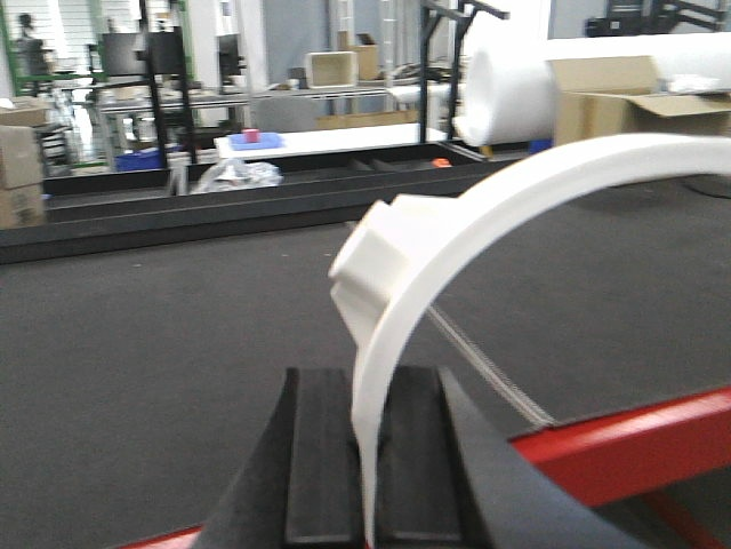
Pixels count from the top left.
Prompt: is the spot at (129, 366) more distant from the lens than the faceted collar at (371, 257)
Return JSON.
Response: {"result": true}

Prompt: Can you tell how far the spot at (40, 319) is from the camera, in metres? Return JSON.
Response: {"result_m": 0.970}

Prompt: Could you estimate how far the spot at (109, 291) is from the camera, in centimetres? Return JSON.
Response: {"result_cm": 106.9}

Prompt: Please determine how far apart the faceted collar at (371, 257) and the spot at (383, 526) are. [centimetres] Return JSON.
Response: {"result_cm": 4.6}

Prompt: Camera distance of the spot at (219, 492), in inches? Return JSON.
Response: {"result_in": 23.2}

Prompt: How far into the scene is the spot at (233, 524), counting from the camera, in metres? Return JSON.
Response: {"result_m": 0.074}

